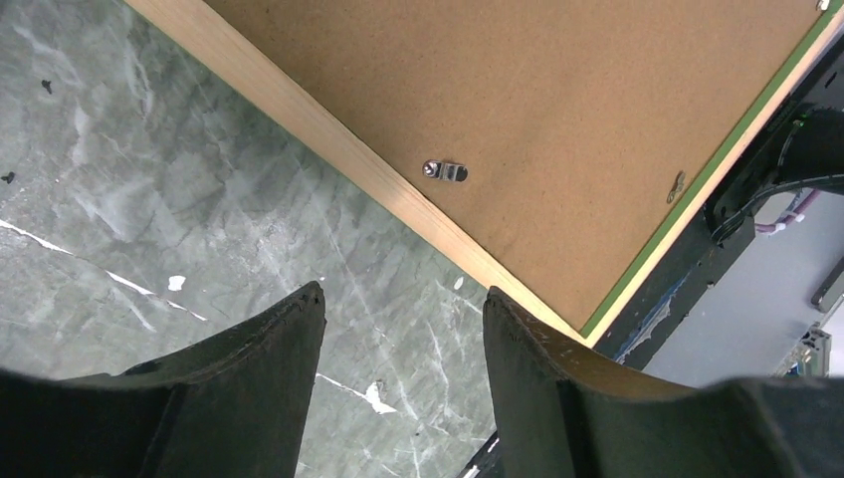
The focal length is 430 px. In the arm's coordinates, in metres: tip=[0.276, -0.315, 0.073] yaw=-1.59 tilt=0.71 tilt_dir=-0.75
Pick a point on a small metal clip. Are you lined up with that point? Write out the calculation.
Small metal clip: at (441, 169)
Going straight down, the gripper lands at: (341, 235)
Offset right in the picture ≈ 0.042 m
Offset up in the picture ≈ 0.030 m
Picture right, in the arm's axes = (cos(yaw), sin(yaw)) = (cos(-1.59), sin(-1.59)) = (-0.019, -1.000)
Picture up, in the arm's axes = (-sin(yaw), cos(yaw)) = (1.000, -0.019)
Move = offset right · picture right + offset up · picture up = 0.042 · (-0.019, -1.000) + 0.030 · (1.000, -0.019) = (0.029, -0.043) m
Target = tip + move = (0.276, -0.315) + (0.029, -0.043) = (0.305, -0.358) m
Length of the move = √(0.029² + (-0.043)²) = 0.052 m
Lined up (within 0.02 m)? 0.052 ≥ 0.02, so no
